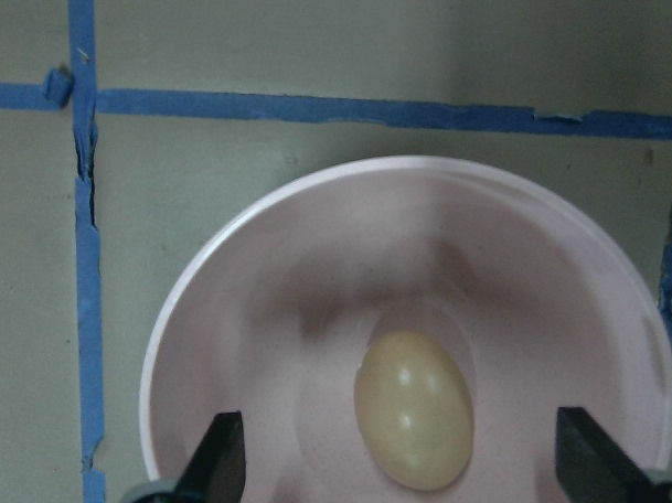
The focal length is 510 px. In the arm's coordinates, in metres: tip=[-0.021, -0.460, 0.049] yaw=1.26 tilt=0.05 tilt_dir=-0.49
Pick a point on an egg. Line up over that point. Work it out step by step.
Egg: at (411, 395)
Going straight down, the gripper lands at: (391, 394)
Offset right in the picture ≈ 0.006 m
Offset up in the picture ≈ 0.000 m
Picture right, in the arm's axes = (cos(yaw), sin(yaw)) = (cos(1.26), sin(1.26)) = (0.306, 0.952)
Picture up, in the arm's axes = (-sin(yaw), cos(yaw)) = (-0.952, 0.306)
Move = offset right × picture right + offset up × picture up = 0.006 × (0.306, 0.952) + 0.000 × (-0.952, 0.306) = (0.002, 0.006) m
New position = tip + move = (-0.021, -0.460) + (0.002, 0.006) = (-0.019, -0.454) m
Length of the move = √(0.002² + 0.006²) = 0.006 m
Lined up before the move (within 0.02 m)? 0.006 < 0.02, so yes
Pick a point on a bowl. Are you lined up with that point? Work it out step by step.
Bowl: at (457, 252)
Going straight down, the gripper lands at: (391, 394)
Offset right in the picture ≈ 0.026 m
Offset up in the picture ≈ 0.047 m
Picture right, in the arm's axes = (cos(yaw), sin(yaw)) = (cos(1.26), sin(1.26)) = (0.306, 0.952)
Picture up, in the arm's axes = (-sin(yaw), cos(yaw)) = (-0.952, 0.306)
Move = offset right × picture right + offset up × picture up = 0.026 × (0.306, 0.952) + 0.047 × (-0.952, 0.306) = (-0.037, 0.039) m
New position = tip + move = (-0.021, -0.460) + (-0.037, 0.039) = (-0.058, -0.421) m
Length of the move = √((-0.037)² + 0.039²) = 0.054 m
Lined up (within 0.02 m)? 0.054 ≥ 0.02, so no
